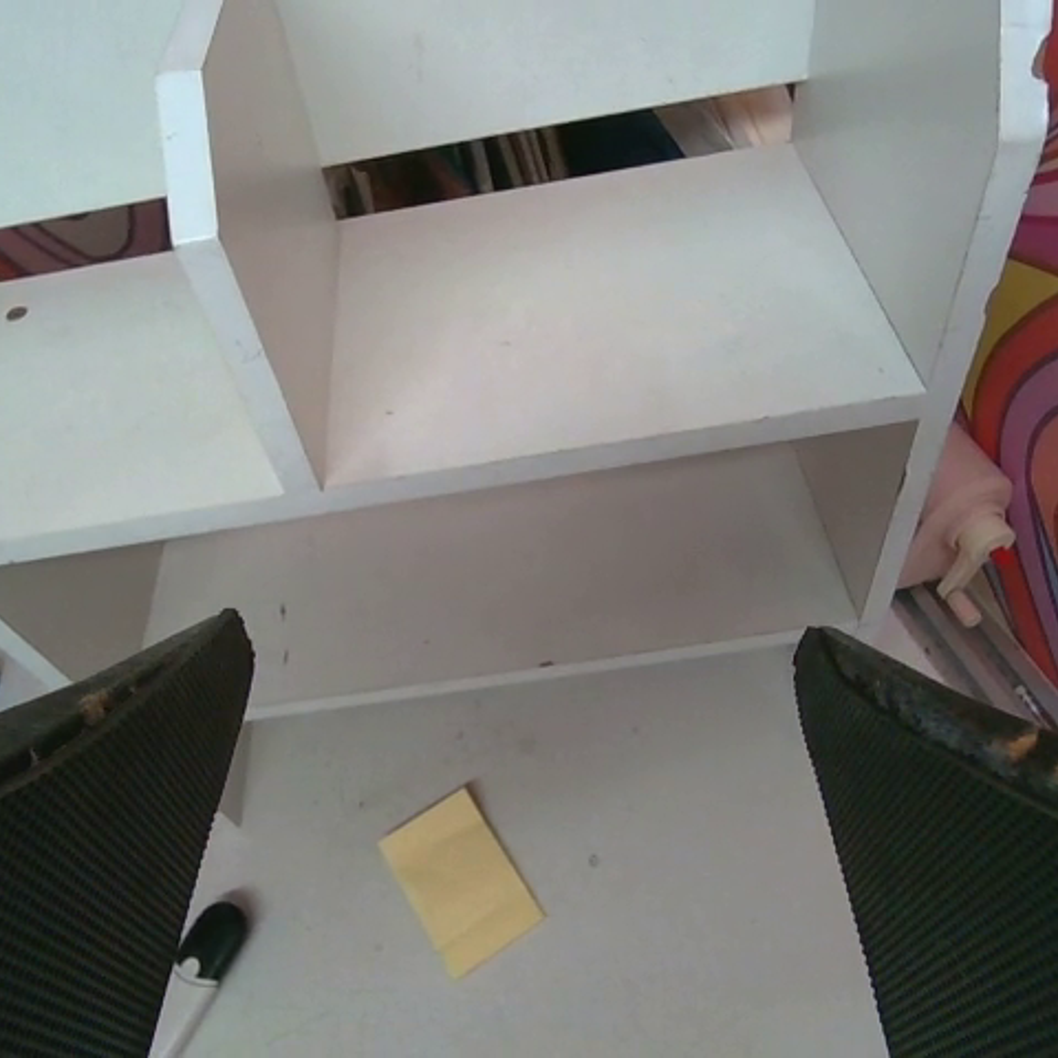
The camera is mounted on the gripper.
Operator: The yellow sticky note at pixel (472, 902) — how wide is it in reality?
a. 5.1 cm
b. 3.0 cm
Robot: a
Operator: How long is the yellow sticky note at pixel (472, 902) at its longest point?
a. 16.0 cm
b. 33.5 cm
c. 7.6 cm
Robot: c
